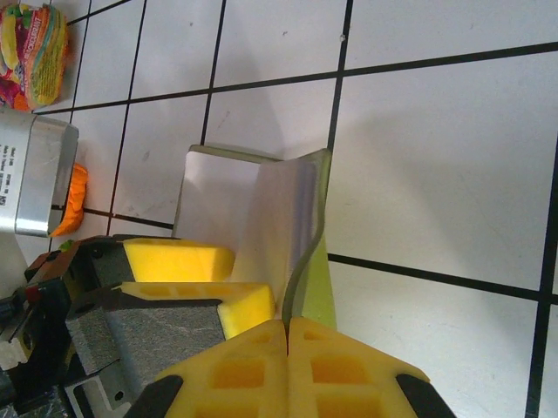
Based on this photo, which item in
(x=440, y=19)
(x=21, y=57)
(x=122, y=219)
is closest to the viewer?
(x=440, y=19)

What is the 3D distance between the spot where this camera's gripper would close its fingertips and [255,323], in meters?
0.042

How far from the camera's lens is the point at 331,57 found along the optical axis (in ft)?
0.633

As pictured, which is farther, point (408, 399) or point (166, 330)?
point (166, 330)

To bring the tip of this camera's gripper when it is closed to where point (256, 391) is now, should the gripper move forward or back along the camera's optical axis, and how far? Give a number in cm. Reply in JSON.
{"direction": "back", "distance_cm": 3.4}

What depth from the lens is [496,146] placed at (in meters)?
0.145

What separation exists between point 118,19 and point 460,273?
358 mm

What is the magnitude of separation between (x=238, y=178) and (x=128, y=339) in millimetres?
131

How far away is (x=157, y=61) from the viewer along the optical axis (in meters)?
0.282

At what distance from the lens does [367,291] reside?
168 mm

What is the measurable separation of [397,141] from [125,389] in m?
0.153

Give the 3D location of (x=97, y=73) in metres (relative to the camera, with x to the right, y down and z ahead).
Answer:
(-0.177, -0.136, 0.333)

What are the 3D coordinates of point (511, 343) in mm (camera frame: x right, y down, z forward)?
(92, 52, 135)

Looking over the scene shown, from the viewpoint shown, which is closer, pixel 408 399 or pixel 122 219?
pixel 408 399

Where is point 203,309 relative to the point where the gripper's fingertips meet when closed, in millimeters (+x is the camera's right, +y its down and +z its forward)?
(-27, -2, 23)

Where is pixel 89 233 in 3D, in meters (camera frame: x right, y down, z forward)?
(-0.172, 0.019, 0.311)

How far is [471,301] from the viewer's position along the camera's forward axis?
0.472 feet

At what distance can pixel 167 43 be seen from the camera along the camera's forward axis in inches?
10.89

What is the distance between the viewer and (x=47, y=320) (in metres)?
0.134

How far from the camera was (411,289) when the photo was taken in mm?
157

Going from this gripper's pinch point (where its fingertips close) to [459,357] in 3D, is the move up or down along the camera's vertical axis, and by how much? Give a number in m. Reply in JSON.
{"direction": "down", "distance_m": 0.027}

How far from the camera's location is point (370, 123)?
176 mm

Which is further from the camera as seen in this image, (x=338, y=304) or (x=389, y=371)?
(x=338, y=304)

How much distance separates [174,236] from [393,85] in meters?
0.173

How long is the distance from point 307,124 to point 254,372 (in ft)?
0.500

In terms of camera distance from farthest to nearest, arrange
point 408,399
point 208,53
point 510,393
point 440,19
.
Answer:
point 208,53, point 440,19, point 510,393, point 408,399

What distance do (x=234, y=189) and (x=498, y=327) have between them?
0.513ft
